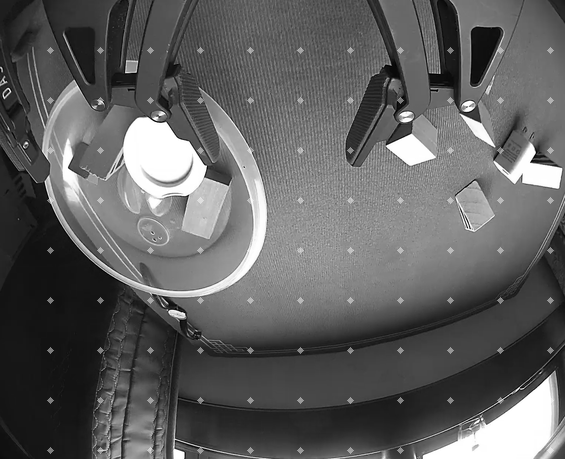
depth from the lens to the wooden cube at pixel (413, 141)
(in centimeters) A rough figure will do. The wooden cube at pixel (413, 141) sits about 13 centimeters away.
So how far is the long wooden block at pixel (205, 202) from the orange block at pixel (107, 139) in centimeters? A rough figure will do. Looks like 9 centimeters.
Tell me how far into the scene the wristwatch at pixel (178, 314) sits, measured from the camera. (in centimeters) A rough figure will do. It's about 31 centimeters away.
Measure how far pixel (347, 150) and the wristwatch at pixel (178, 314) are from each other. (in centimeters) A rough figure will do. ~33 centimeters
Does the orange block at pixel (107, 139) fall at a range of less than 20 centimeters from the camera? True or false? true
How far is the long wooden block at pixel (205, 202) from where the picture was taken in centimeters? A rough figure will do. The camera is 17 centimeters from the long wooden block at pixel (205, 202).
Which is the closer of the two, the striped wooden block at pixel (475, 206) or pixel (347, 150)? That's pixel (347, 150).
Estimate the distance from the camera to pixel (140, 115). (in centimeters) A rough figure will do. I'd say 13 centimeters.
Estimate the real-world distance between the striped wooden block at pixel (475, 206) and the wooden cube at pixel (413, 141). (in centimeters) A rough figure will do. ~11 centimeters
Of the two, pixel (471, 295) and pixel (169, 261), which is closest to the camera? Pretty sure it's pixel (169, 261).
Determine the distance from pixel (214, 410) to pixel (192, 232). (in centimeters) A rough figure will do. Around 41 centimeters, point to point.
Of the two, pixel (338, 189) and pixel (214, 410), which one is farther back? Pixel (214, 410) sits farther back.
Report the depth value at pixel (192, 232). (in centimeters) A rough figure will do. Approximately 19 centimeters.
